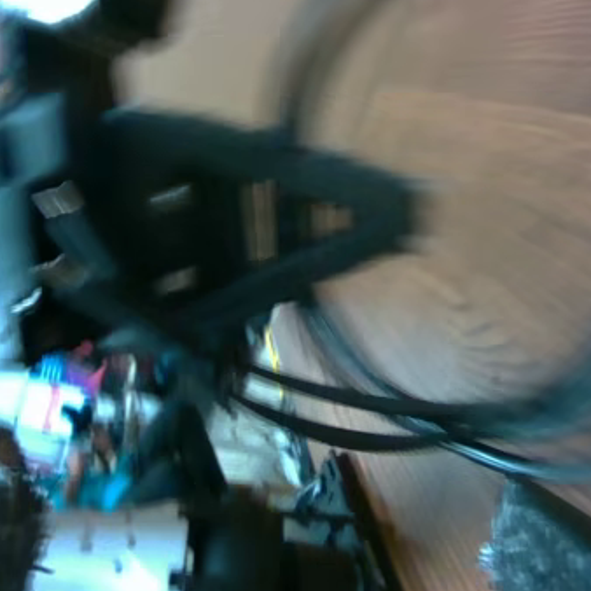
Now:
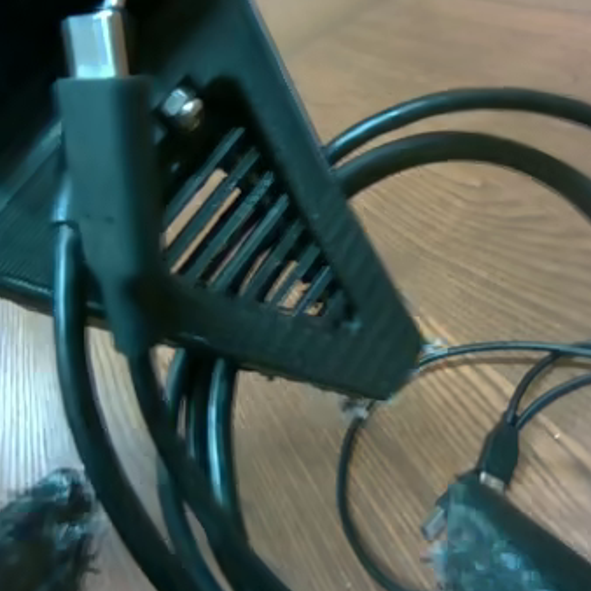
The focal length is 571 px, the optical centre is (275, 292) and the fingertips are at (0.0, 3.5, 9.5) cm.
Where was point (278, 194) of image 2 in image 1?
[268, 187]
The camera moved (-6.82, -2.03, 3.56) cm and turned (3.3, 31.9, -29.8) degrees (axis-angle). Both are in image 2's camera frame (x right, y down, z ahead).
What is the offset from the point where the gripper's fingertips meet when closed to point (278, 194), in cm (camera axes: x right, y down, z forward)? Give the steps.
Match in image 1: (268, 187)
Lens distortion: small
With the camera's turn undone = (268, 187) rotated by (-3.3, -31.9, 29.8) degrees = (-13, 129)
Parallax in x = -13 − 278 = -291 px
Pixels from centre = -13 − 275 = -288 px
Depth = (focal length × move right − pixels from centre × move ahead) / parallax = (571 × (-6.82) − (-288) × 3.56) / (-291) = (-3894.22 − (-1025.28)) / (-291) = -2868.94 / (-291) = 9.9 cm
Right of the camera = (x − centre x) × depth / focal length = (278 − 275) × 9.9 / 571 = 0.1 cm
Down from the camera = (y − centre y) × depth / focal length = (194 − 292) × 9.9 / 571 = -1.7 cm
From the fingertips = (right, down, depth) − fingertips = (0.1, -1.7, 9.9) − (0.0, 3.5, 9.5) = (0.1, -5.2, 0.4) cm
Between the fingers? no
